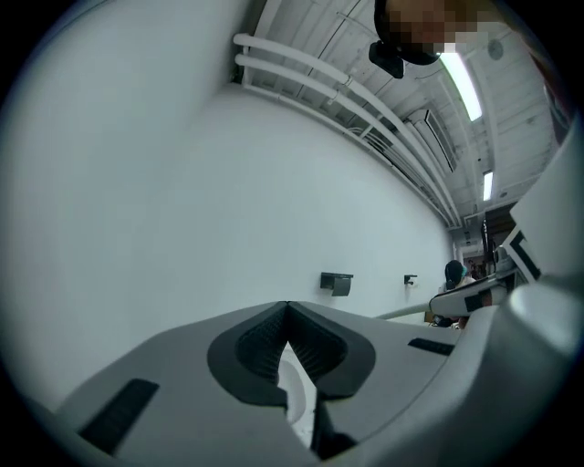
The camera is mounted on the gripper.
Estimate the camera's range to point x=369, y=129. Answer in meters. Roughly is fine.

1.15

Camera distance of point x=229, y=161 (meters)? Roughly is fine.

0.74

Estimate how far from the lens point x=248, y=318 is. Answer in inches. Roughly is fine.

3

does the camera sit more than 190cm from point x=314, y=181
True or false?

false

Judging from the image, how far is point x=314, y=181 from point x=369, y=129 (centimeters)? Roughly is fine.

102

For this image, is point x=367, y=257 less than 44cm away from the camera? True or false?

false

